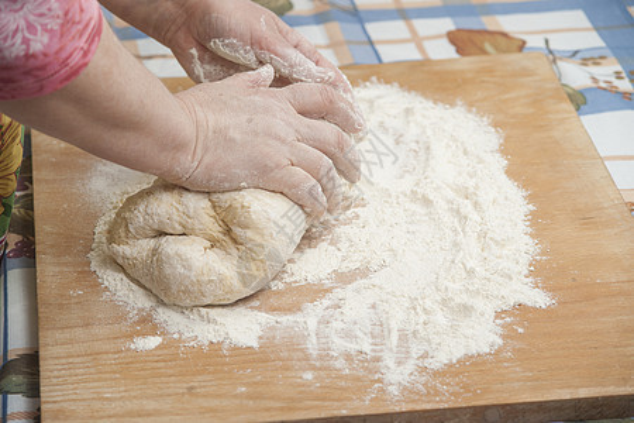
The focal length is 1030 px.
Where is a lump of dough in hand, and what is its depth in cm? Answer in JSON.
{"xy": [204, 241], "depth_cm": 89.4}
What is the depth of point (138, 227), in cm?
89.7
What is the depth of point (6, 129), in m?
0.95
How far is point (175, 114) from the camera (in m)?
0.84
